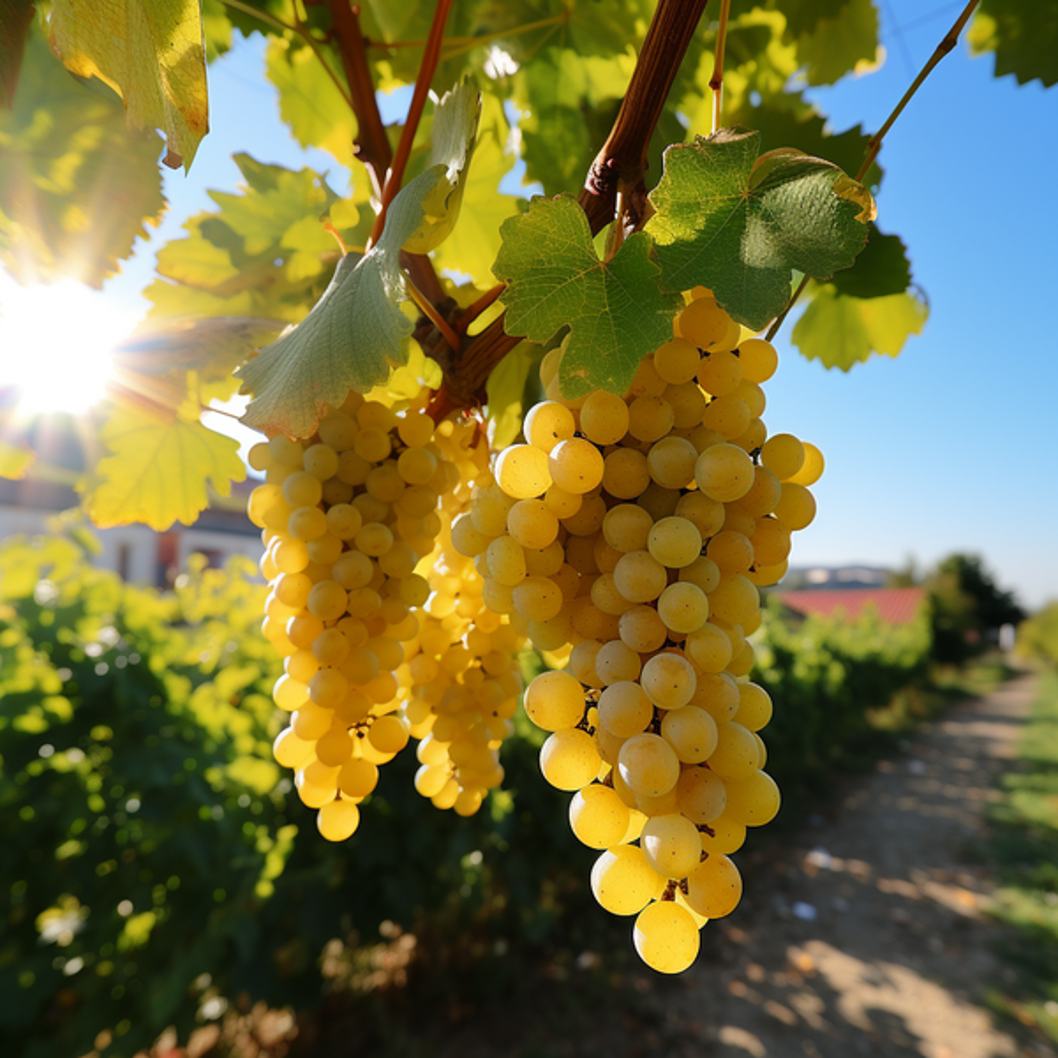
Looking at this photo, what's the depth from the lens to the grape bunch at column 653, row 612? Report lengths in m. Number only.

0.240

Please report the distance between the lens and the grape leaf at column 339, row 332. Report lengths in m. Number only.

0.250

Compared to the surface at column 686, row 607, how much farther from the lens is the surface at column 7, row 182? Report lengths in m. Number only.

0.129

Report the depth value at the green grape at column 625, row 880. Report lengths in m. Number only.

0.223

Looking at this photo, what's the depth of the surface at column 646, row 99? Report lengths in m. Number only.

0.252

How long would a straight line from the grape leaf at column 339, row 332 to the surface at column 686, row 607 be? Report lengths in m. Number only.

0.136

